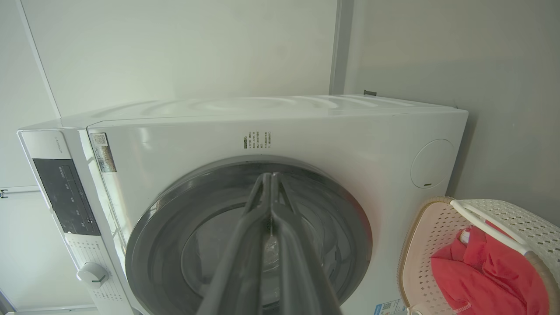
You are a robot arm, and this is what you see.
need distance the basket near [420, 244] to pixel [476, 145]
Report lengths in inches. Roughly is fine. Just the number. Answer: 9
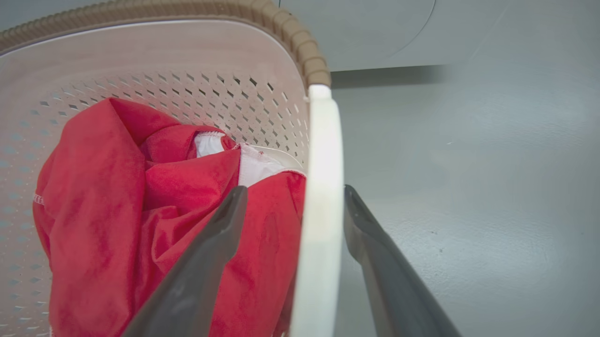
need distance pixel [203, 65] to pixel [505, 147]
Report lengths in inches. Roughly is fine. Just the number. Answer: 12
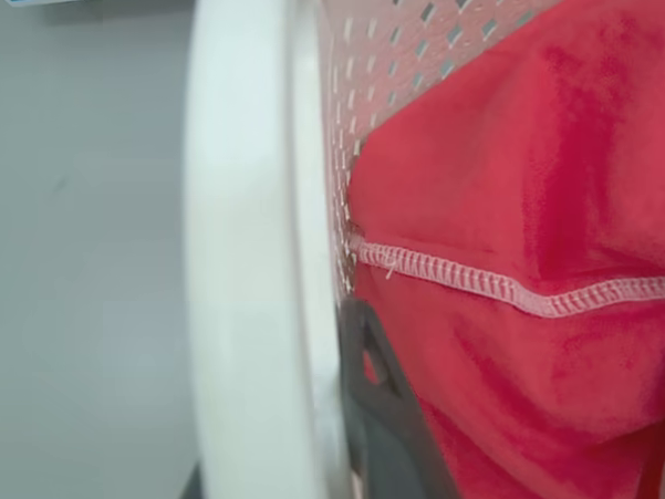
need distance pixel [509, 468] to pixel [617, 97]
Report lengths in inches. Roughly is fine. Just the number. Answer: 4
